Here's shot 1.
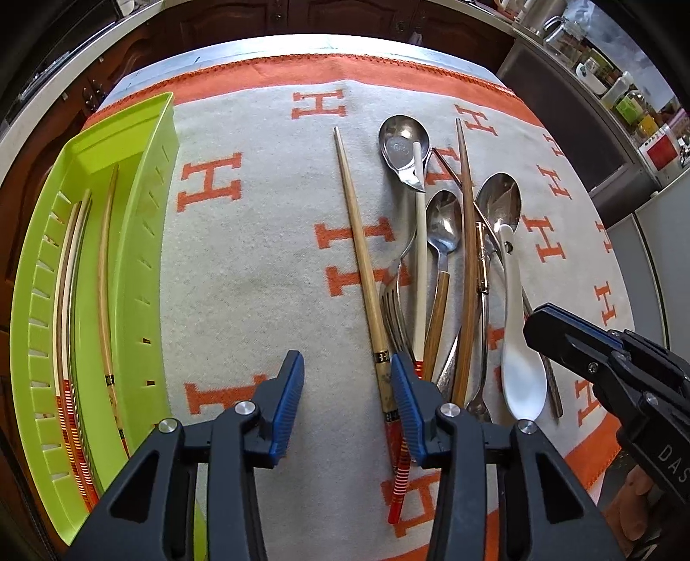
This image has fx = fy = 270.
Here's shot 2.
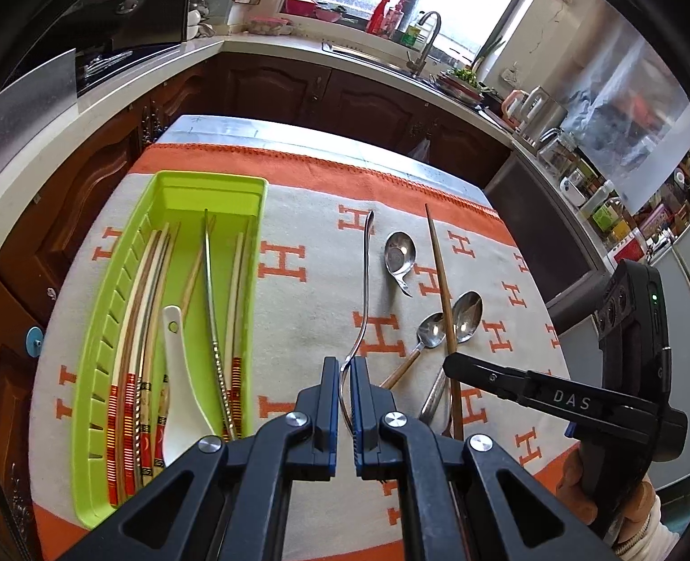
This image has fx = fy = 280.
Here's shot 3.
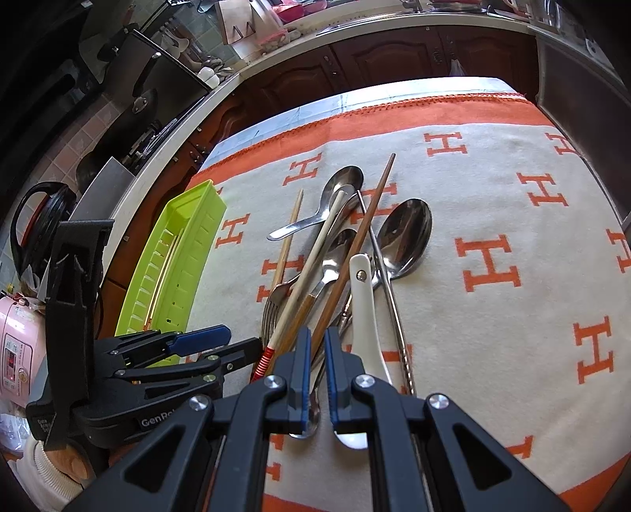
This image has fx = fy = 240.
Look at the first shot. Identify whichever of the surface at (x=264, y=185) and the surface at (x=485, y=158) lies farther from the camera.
surface at (x=485, y=158)

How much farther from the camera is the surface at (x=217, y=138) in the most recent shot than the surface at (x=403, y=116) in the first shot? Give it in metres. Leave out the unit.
0.439

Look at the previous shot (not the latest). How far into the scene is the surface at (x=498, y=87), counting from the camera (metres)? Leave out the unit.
1.074

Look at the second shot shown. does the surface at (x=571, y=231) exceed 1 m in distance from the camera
Nope

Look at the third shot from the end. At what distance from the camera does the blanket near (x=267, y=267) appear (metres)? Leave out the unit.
0.140

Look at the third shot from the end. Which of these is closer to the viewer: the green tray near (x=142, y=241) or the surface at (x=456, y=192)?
green tray near (x=142, y=241)

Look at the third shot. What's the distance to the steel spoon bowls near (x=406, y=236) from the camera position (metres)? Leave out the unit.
0.163

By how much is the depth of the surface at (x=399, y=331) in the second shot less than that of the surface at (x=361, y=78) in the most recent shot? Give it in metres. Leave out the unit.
0.364

